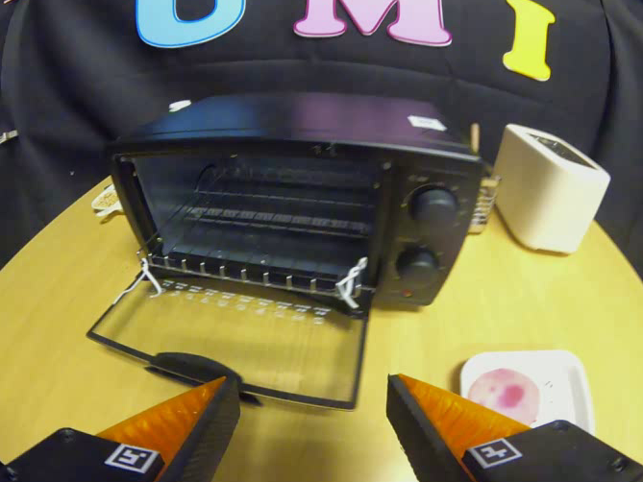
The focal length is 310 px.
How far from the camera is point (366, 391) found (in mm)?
246

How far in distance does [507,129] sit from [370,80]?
34.7cm

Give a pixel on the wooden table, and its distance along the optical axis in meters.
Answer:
(76, 301), 0.317 meters

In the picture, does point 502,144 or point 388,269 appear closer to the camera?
point 388,269

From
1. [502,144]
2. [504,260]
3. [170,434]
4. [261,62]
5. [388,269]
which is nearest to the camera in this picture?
[170,434]

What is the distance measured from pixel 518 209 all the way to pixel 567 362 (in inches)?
11.11

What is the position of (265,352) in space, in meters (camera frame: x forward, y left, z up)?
(0.277, 0.053, -0.121)

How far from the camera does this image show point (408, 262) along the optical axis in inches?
10.48

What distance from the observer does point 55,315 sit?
292 mm

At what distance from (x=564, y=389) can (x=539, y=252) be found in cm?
25.9

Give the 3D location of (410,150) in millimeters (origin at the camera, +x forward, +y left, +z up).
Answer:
(205, -62, 73)

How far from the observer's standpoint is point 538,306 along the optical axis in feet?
1.041

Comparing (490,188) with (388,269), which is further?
(490,188)

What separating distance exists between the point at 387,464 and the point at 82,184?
3.235 feet

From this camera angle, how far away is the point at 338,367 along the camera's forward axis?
0.876ft

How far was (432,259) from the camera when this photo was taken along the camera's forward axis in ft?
0.865

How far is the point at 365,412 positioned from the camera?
22.8 cm

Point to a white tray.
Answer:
(572, 376)

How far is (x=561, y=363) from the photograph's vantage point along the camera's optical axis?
244 millimetres
